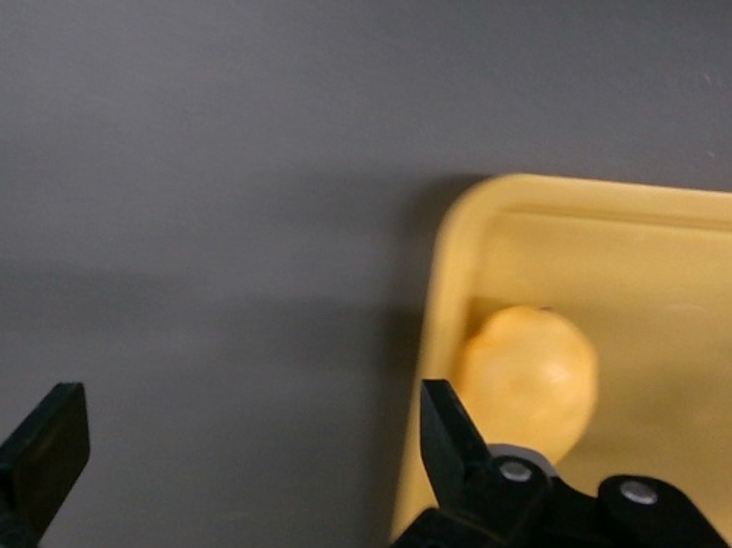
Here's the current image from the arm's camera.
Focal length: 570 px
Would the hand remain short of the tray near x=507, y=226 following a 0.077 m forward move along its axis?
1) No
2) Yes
2)
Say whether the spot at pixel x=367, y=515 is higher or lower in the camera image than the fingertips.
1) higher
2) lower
2)
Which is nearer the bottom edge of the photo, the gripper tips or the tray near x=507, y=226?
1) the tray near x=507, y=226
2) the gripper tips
2)
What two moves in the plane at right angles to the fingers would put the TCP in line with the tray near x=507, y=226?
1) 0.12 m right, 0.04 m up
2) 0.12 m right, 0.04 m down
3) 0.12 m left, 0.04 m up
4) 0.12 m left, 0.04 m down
1)
